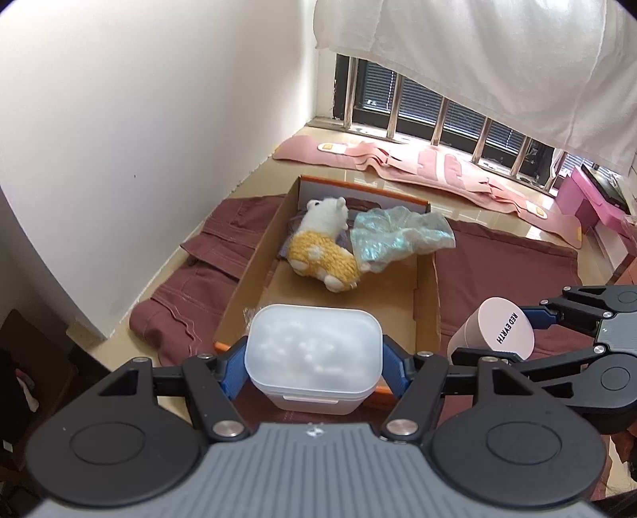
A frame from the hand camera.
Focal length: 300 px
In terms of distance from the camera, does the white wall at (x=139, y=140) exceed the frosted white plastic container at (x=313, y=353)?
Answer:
Yep
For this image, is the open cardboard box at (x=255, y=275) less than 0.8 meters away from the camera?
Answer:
Yep
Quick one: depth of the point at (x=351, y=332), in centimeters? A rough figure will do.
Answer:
13 centimeters or so.
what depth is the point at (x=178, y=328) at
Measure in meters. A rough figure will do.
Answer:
Maybe 0.34 meters.
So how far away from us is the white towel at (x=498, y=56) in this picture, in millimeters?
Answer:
The depth is 466 millimeters.
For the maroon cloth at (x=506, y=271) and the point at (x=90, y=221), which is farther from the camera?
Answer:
That's the maroon cloth at (x=506, y=271).
